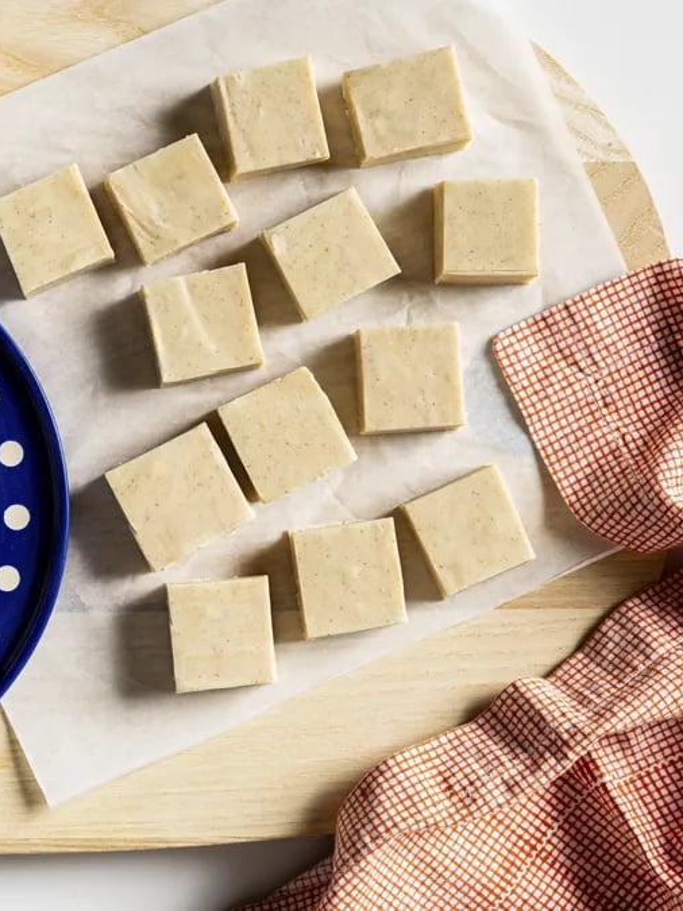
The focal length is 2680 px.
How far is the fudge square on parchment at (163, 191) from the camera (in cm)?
100.8
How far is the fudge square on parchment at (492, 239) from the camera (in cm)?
100.9
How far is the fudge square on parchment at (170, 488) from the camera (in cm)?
100.7
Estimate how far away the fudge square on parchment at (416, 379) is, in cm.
101.1
